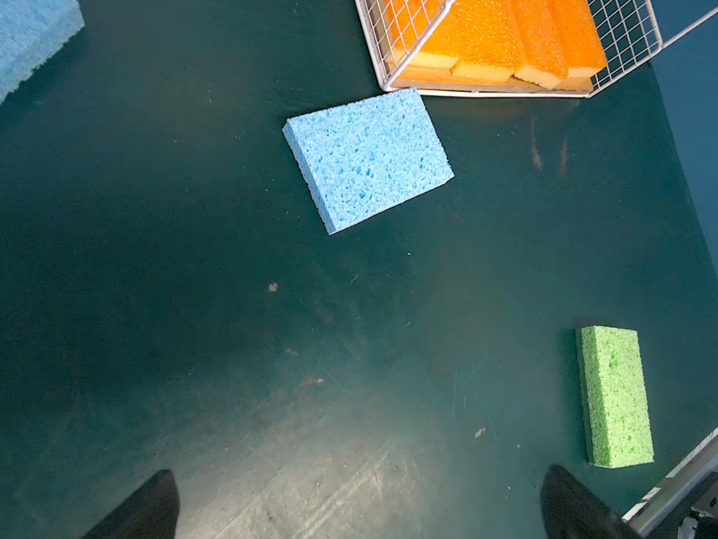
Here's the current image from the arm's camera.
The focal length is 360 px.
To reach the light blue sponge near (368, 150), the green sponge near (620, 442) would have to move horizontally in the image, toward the left.
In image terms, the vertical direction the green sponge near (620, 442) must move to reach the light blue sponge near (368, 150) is up.
